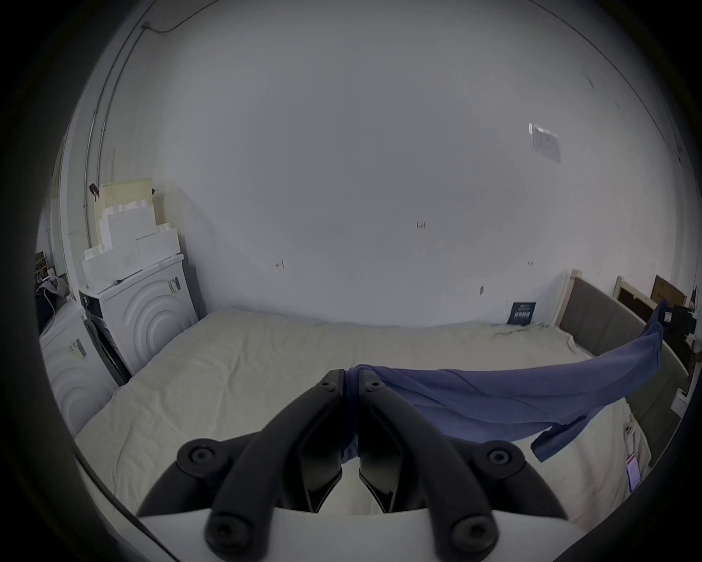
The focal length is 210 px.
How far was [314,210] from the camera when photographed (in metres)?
0.85

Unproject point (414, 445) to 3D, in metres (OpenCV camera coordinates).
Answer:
(0.020, 0.051, 0.050)

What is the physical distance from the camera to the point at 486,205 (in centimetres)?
73.3

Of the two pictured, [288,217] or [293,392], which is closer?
[293,392]

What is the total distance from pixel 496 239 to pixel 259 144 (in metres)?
1.17

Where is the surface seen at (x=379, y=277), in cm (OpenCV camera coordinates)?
(12.5, -1.7, 91.7)

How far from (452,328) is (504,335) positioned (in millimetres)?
270

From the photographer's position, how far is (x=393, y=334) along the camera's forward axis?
875 mm

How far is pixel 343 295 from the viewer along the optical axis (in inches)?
38.24

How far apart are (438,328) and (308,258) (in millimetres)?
686

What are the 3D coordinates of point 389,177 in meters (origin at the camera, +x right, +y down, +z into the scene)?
(0.151, -0.419, 0.760)

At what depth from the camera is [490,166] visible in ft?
2.18

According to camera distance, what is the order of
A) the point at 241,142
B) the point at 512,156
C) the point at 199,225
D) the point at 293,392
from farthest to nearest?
the point at 199,225 > the point at 241,142 > the point at 512,156 > the point at 293,392

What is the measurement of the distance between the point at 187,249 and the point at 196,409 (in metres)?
0.99

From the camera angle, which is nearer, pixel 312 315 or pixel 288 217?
pixel 288 217

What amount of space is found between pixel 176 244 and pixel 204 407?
0.93m

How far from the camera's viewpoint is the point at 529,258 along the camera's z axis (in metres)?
0.77

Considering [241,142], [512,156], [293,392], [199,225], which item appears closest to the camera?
[293,392]

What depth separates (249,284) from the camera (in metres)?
1.03

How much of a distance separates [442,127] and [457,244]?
1.677 feet

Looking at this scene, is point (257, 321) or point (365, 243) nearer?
point (365, 243)

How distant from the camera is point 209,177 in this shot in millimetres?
840

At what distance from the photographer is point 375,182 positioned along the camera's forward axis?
30.51 inches
